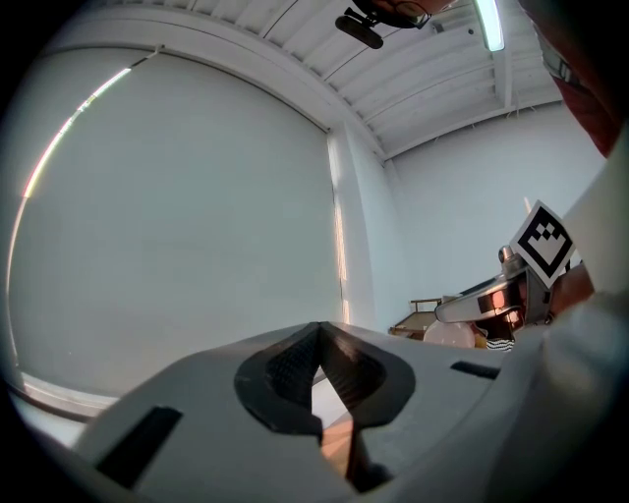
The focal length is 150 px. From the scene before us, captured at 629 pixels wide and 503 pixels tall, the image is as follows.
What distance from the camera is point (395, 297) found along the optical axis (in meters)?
1.139

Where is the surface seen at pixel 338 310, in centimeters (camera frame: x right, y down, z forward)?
(15.9, 42.0, 95.8)

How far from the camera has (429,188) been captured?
1492 mm

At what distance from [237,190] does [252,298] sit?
1.611 feet

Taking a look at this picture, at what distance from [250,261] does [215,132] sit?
69.2 cm

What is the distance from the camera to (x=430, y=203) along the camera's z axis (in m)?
1.482

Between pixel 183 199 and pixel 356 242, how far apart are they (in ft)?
3.223

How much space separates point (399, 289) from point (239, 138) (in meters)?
1.660

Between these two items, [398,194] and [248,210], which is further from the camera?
[398,194]

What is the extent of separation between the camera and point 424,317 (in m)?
1.120

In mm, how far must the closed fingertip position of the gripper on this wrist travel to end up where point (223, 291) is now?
548

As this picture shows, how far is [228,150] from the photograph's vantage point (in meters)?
0.599

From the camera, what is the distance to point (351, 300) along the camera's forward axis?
38.46 inches

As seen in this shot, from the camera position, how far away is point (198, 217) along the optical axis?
0.482m

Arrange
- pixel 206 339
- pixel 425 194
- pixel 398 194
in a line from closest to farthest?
pixel 206 339 < pixel 425 194 < pixel 398 194

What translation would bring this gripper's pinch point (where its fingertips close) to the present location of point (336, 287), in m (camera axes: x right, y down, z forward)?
(0.138, 0.206, 0.874)

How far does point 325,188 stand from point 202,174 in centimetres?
84.4

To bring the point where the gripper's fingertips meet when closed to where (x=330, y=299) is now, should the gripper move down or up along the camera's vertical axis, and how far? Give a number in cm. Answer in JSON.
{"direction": "down", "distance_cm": 26.9}

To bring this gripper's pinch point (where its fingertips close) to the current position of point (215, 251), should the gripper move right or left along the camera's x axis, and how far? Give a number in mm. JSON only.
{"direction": "left", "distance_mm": 393}

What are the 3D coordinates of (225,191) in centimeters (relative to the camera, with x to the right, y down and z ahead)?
(-39.6, -25.8, 57.4)

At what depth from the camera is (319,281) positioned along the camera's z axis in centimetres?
88.4

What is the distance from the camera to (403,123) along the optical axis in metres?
1.406

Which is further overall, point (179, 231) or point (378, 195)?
point (378, 195)

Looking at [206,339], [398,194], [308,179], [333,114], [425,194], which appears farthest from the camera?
[398,194]

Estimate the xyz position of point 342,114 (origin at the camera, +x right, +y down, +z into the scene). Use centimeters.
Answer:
(27.8, -137.3, 118.8)

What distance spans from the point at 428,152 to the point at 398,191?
2.357 feet
